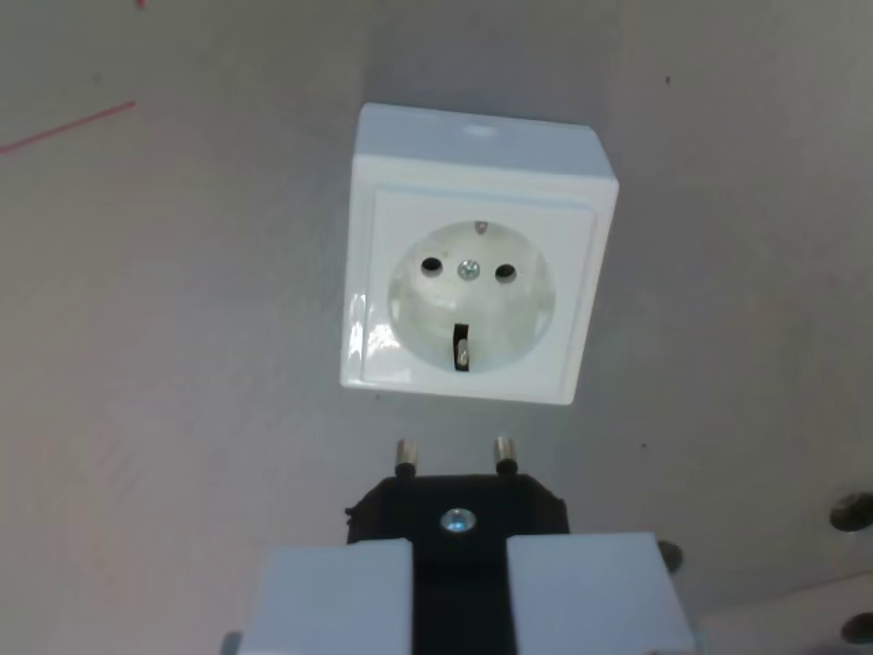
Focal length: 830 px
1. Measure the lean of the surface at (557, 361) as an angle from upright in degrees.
88
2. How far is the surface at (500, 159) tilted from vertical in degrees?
3
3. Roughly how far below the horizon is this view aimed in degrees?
63
